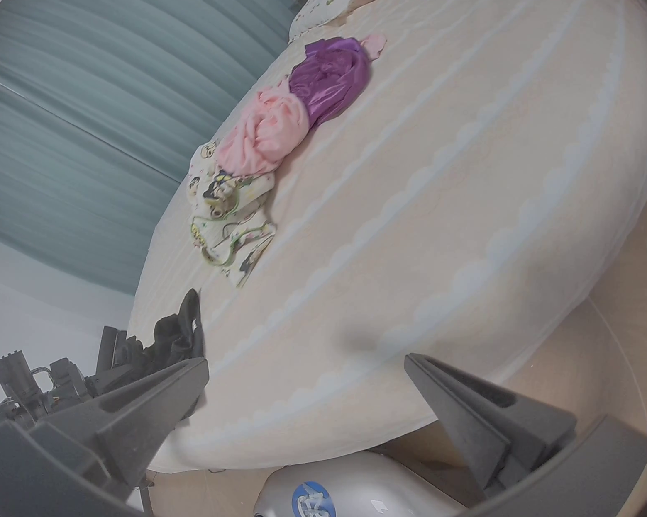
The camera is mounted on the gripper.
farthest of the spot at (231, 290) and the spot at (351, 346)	The spot at (231, 290)
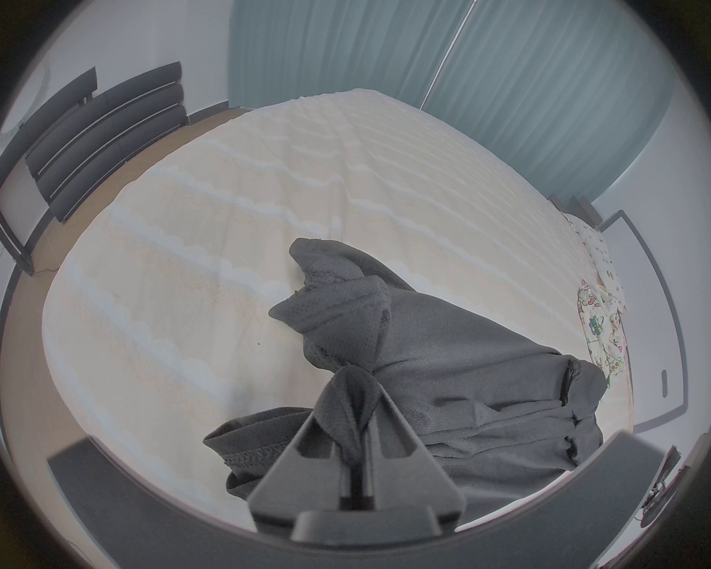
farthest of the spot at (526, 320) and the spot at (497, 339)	The spot at (526, 320)
